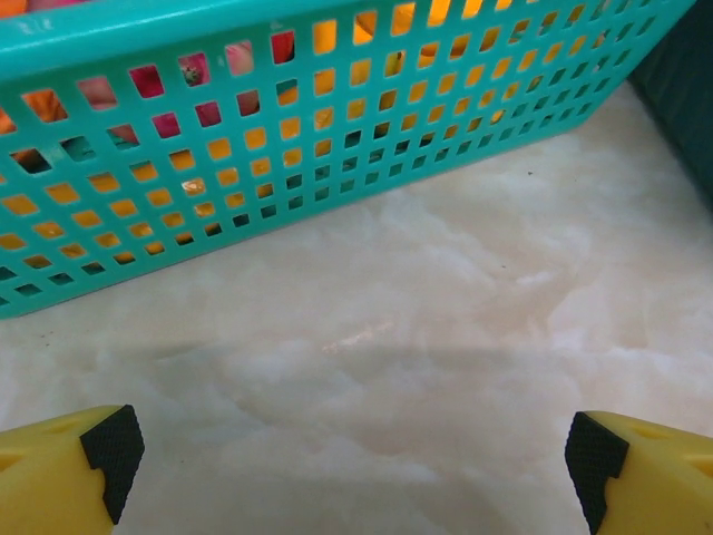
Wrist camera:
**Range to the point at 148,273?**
17.5 cm from the camera.

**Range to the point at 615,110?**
22.9 cm from the camera.

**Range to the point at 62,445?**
7.2 cm from the camera.

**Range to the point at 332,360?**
15.2 cm from the camera.

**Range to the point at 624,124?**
22.3 cm from the camera.

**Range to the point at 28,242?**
12.5 cm from the camera.

